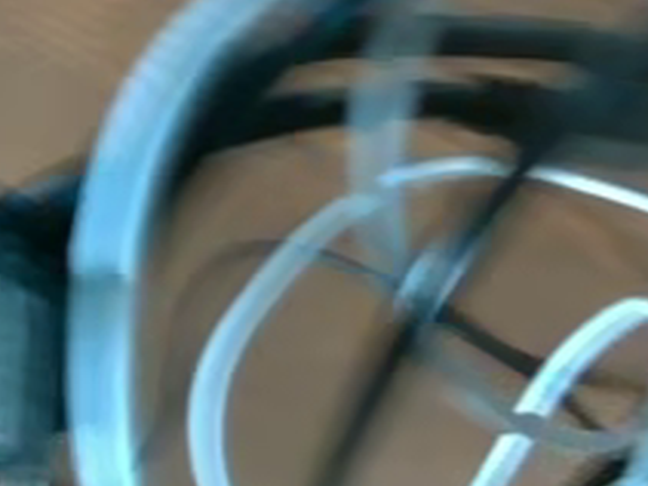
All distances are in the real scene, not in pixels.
> Report the point-to-point distance between the point at (299, 216) and the point at (259, 453). No need to be exact.
0.10 m
> Is the separation between the point at (259, 453) and the camera under 1 m? True or false?
true
> Check: the point at (538, 447) nearer than 0.1 m to camera? True or false?
false
> What's the distance to the point at (628, 223) from the camera position? No need to be exact.
0.33 m
> Is it the case that the point at (265, 183) lies farther from the camera than the point at (551, 1)? True or false?
true
> Tell me how far into the scene the point at (397, 453) sits, measured from the camera. No need to be exact.
0.36 m
> please estimate depth for the point at (299, 216)
No need to be exact.
0.43 m
